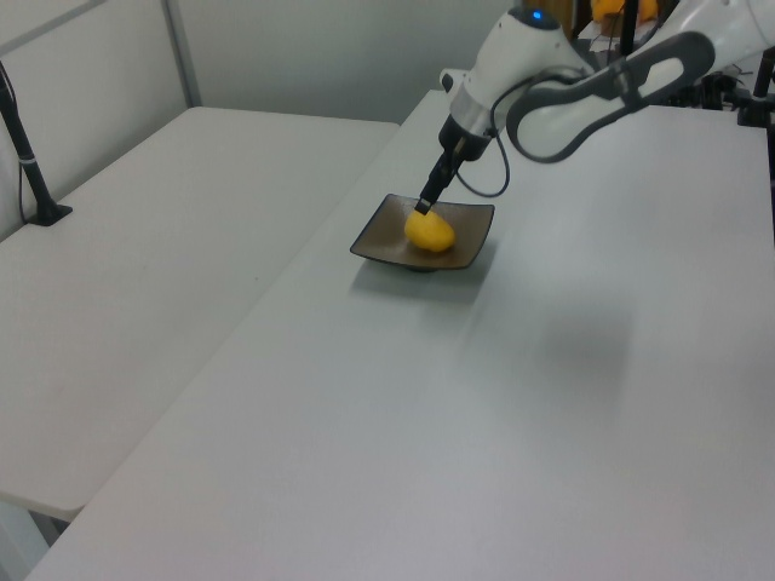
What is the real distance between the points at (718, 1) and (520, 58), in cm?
24.5
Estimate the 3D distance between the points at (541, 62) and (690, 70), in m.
0.203
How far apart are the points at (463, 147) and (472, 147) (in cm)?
1.4
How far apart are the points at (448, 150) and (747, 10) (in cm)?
43.5
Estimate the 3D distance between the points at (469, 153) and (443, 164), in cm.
4.4
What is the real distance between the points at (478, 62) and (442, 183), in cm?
18.5
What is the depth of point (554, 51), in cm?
98.0
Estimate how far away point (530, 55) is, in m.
0.976
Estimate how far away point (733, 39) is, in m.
0.849
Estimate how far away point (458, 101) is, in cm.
106.7
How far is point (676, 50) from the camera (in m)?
0.851
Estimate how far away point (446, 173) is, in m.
1.107
